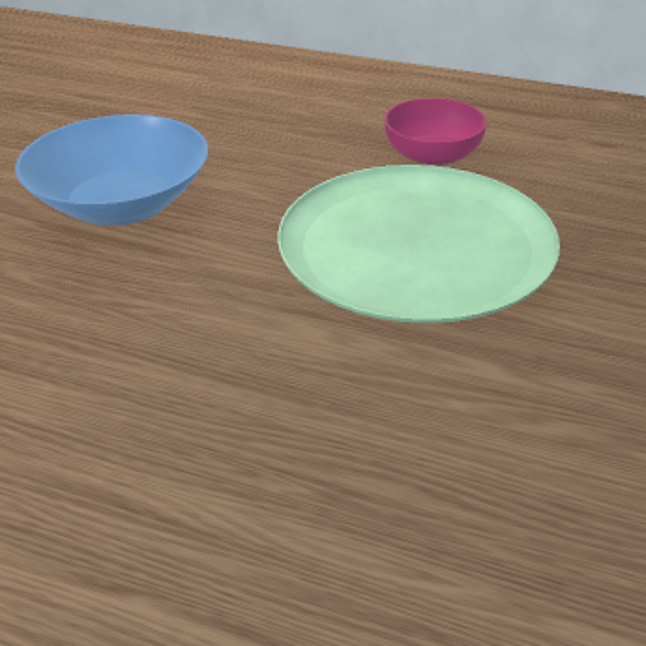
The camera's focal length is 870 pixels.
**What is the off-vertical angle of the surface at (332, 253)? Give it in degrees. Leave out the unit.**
90

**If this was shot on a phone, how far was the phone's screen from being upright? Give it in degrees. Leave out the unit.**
39

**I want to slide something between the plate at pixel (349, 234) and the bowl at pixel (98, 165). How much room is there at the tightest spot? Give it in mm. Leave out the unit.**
75

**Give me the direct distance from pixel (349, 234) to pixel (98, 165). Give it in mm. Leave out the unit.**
235

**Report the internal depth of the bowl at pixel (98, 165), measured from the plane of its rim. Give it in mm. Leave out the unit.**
36

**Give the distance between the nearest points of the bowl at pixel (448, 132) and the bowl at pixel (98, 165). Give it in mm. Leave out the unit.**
155

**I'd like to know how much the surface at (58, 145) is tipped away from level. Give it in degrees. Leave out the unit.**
55

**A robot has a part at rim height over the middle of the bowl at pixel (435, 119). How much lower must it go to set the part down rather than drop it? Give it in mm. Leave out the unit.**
28

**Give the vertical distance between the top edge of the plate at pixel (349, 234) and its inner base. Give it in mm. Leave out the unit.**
11

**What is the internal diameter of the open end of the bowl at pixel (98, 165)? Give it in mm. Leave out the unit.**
143

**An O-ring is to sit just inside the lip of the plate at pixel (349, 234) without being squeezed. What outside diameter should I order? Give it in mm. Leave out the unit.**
204

